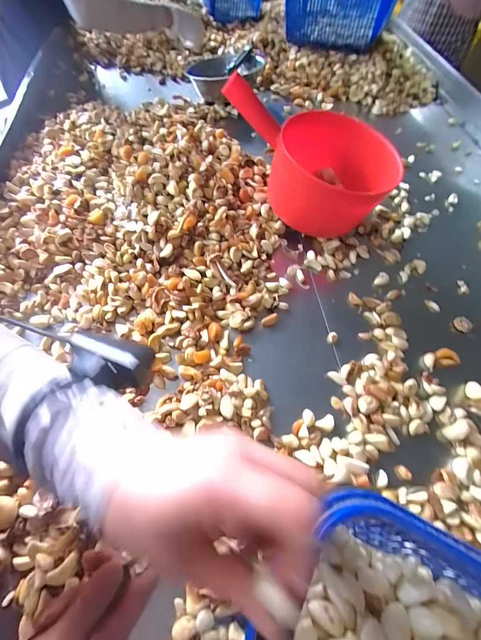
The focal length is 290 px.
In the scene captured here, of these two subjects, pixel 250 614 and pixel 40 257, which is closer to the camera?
pixel 250 614

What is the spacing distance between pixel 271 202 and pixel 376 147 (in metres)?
0.197

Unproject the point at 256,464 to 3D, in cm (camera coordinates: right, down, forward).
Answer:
(0.7, 6.9, 14.6)

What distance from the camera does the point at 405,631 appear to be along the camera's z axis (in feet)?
0.772

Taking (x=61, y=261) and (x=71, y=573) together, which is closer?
(x=71, y=573)

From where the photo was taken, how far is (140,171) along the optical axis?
1.677 ft

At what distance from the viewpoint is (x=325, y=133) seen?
51.8 centimetres

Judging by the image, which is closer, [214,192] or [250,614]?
[250,614]

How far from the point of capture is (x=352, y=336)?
18.47 inches

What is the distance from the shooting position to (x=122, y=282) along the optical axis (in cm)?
45.0

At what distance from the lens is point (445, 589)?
245 millimetres

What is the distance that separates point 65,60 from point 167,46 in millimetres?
324

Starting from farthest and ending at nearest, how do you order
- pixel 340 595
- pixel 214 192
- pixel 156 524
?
pixel 214 192
pixel 340 595
pixel 156 524

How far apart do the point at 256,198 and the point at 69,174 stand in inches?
13.98

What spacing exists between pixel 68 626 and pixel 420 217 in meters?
0.767

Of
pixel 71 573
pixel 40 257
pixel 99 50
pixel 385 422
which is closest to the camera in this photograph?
pixel 71 573

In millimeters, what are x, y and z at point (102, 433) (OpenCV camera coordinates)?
(-83, 66, 172)

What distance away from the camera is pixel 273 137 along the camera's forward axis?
1.480 ft

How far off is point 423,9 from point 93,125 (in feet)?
3.523

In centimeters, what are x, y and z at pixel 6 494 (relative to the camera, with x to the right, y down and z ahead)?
(-25.8, 19.0, 31.4)

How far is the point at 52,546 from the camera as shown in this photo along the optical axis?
0.302m

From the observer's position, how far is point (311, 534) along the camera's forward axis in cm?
12.3

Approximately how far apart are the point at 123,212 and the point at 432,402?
1.867 ft
